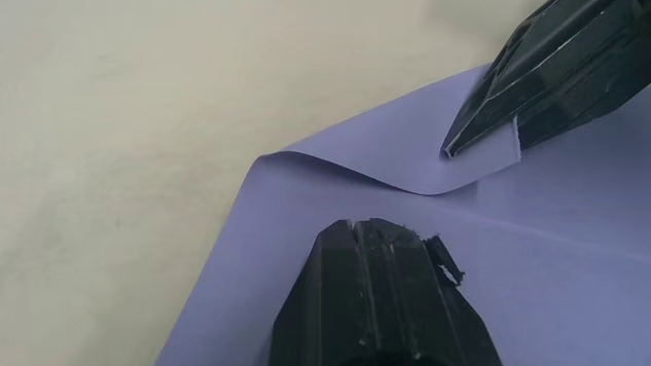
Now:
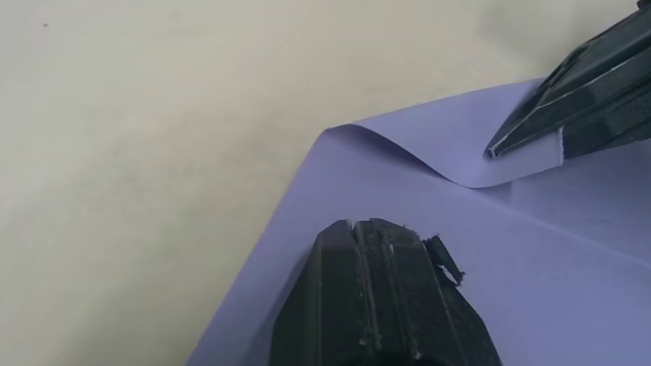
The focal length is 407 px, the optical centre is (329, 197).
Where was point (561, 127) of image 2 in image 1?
[515, 117]
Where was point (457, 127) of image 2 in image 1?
[413, 130]
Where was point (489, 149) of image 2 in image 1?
[444, 150]
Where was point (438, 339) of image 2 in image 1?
on the gripper
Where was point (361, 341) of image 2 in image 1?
on the gripper
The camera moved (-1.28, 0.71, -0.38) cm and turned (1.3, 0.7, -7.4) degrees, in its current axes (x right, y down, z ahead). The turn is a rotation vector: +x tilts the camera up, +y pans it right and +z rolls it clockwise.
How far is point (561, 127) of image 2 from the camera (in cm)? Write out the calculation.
Same point in image 1: (515, 117)
Lens distortion: small
With the camera's turn undone = (515, 117) rotated by (-1.3, -0.7, 7.4) degrees = (516, 151)
Disparity in x = 516 − 561 = -45 px
Pixels from centre = 516 − 329 = 187 px
Depth = (focal length × move right − pixels from centre × move ahead) ÷ disparity = (407 × (-1.28) − 187 × (-0.38)) ÷ (-45) = (-520.96 − (-71.06)) ÷ (-45) = -449.9 ÷ (-45) = 10.0 cm
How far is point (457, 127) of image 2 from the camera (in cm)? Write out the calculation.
Same point in image 1: (413, 130)
Lens distortion: small
With the camera's turn undone = (413, 130) rotated by (-1.3, -0.7, 7.4) degrees = (415, 151)
Disparity in x = 415 − 457 = -42 px
Pixels from centre = 415 − 329 = 86 px
Depth = (focal length × move right − pixels from centre × move ahead) ÷ disparity = (407 × (-1.28) − 86 × (-0.38)) ÷ (-42) = (-520.96 − (-32.68)) ÷ (-42) = -488.28 ÷ (-42) = 11.6 cm
